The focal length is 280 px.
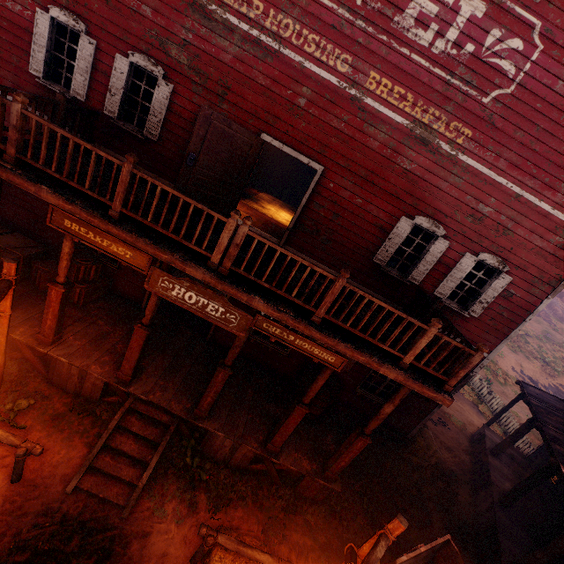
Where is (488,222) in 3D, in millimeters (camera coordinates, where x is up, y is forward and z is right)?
(1519, 7199, 5276)

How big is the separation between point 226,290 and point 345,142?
15.6ft

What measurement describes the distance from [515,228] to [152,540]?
10659mm

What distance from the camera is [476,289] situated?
26.2ft

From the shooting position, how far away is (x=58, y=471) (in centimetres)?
557

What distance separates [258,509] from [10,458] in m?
5.24

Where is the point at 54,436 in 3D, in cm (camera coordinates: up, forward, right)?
(-330, 602, -486)

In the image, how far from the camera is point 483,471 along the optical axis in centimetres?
1110

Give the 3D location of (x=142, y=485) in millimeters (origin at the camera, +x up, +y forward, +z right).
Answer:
(-4102, 5695, -2821)

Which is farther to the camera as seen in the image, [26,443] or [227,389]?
[227,389]

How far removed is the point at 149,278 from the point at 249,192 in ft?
29.6

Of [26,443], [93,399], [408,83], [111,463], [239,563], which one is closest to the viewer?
[26,443]

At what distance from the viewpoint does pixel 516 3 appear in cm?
570

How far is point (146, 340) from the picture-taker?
641 centimetres

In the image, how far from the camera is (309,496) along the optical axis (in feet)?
24.3

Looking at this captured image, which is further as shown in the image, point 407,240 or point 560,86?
point 407,240

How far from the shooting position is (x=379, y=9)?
5.94 metres

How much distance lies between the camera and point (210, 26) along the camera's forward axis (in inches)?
251

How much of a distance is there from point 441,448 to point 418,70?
45.3 feet

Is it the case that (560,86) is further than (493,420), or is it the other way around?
(493,420)

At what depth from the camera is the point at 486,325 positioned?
819cm

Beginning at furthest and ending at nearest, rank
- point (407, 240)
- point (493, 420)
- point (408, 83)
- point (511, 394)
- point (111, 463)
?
point (511, 394), point (493, 420), point (407, 240), point (408, 83), point (111, 463)

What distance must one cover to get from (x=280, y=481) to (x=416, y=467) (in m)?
6.12
